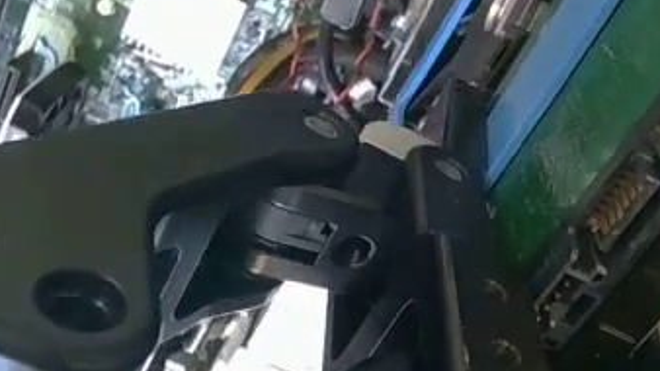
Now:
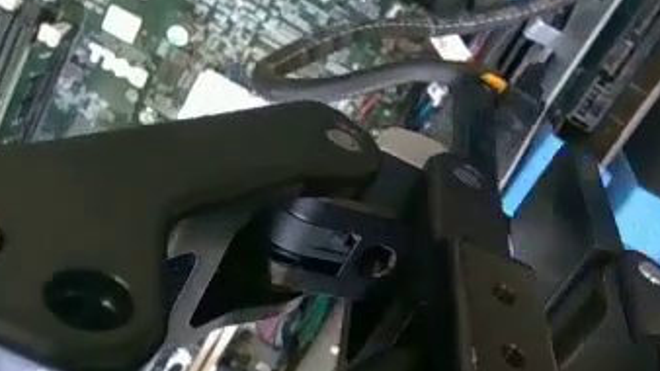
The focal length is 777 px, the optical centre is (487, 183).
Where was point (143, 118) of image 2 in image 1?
[100, 7]
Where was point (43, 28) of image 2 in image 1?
out of view
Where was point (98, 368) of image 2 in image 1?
on the gripper
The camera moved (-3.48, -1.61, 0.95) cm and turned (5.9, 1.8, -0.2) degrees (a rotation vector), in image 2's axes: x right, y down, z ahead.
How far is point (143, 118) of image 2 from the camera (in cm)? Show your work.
In image 1: (100, 7)
Lens distortion: small
Without the rotation = (100, 7) rotated by (-5.9, -1.8, 0.2) degrees = (77, 86)
Disparity in x = 77 - 143 = -66 px
Pixels from centre = 77 - 487 = -410 px
Depth = (focal length * move right - pixels from centre * move ahead) / disparity = (777 * (-3.48) - (-410) * 0.95) / (-66) = (-2703.96 - (-389.5)) / (-66) = -2314.46 / (-66) = 35.1 cm
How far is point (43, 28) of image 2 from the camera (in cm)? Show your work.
In image 1: out of view, so can't triangulate
Depth ≈ 31.4 cm
